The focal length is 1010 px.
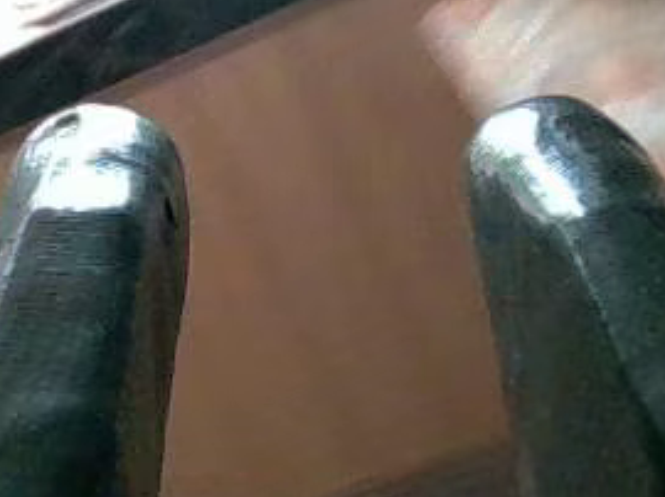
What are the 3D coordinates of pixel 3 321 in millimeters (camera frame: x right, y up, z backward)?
(-22, -5, -66)

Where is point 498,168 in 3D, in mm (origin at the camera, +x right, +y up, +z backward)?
(16, 8, -97)

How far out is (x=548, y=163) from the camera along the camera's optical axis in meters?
0.09

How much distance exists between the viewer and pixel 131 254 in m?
0.07

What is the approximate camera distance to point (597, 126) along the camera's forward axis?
0.318 feet

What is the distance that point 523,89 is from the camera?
0.51 meters

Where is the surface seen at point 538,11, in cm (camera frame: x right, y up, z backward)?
(12.9, 15.0, -62.8)

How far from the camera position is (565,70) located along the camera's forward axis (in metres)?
0.50

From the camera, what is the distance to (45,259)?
0.07m

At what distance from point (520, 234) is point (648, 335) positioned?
2.2cm

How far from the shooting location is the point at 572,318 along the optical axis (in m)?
0.08

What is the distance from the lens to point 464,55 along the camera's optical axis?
24.34 inches

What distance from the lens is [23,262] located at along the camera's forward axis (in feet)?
0.23
